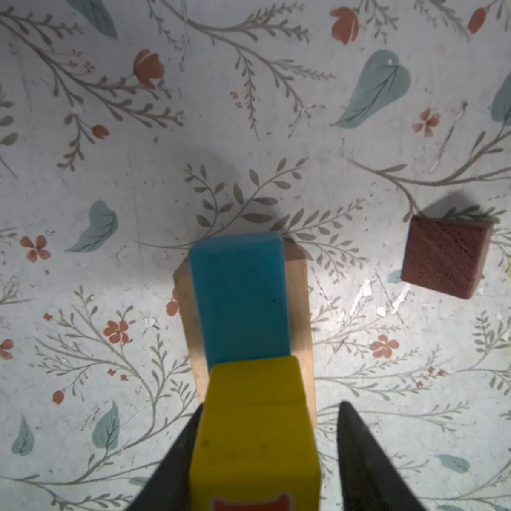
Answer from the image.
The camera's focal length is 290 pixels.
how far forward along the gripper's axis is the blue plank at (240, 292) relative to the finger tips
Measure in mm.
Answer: 16 mm.
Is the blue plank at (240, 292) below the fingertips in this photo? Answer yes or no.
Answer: No.
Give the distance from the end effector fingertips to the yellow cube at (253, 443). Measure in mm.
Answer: 28 mm.
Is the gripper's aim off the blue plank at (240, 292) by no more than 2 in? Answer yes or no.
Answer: Yes.
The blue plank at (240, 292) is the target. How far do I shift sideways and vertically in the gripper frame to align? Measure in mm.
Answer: 9 mm left, 37 mm up.
